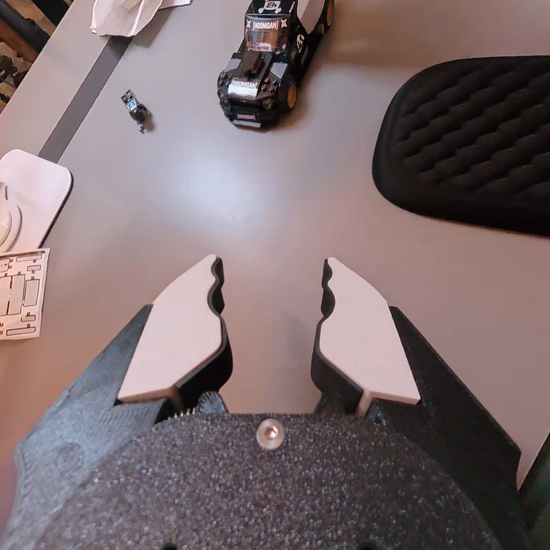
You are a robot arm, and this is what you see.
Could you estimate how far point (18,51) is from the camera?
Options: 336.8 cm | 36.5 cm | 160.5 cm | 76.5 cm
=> 160.5 cm
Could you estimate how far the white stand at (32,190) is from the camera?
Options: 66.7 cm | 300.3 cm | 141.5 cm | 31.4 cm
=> 31.4 cm
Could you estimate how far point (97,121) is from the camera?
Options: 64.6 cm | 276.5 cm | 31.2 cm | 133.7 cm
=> 31.2 cm
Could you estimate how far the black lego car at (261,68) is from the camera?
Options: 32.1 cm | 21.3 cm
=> 21.3 cm
